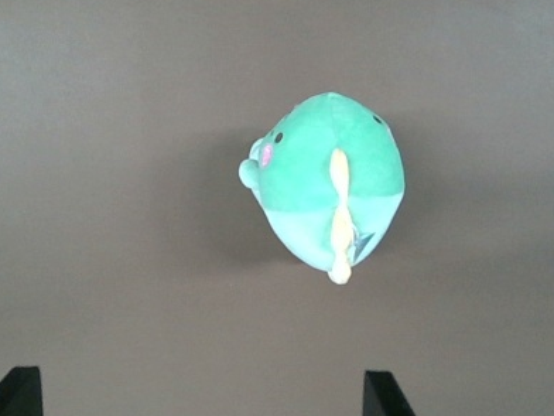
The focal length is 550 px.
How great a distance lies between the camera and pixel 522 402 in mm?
587

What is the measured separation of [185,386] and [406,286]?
25.1 cm

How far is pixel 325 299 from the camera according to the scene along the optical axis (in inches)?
22.18

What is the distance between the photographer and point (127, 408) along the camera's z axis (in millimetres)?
580

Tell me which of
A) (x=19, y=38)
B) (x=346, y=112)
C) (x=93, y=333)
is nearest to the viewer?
(x=346, y=112)

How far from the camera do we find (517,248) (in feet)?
1.83

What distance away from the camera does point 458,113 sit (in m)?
0.53

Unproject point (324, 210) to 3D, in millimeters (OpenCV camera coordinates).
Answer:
(31, 1, 366)

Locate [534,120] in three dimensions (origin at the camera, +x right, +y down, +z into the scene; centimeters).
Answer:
(24.7, -8.4, 53.6)

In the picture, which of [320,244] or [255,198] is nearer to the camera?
[320,244]

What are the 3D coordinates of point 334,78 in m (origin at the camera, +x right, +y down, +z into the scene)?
(0.054, -0.124, 0.524)

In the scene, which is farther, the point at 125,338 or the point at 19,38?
the point at 125,338

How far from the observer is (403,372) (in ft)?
1.90

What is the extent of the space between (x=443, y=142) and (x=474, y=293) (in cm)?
15.7

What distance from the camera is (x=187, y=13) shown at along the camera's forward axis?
509 mm

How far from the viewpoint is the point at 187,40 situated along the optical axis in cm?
51.4

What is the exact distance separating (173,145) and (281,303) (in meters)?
0.19

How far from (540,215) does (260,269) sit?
0.922ft

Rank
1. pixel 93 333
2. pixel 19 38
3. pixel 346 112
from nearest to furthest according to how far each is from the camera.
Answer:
1. pixel 346 112
2. pixel 19 38
3. pixel 93 333

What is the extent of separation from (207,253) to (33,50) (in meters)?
0.26

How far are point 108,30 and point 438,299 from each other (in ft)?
1.38

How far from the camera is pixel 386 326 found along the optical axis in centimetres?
57.0

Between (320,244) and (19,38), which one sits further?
(19,38)
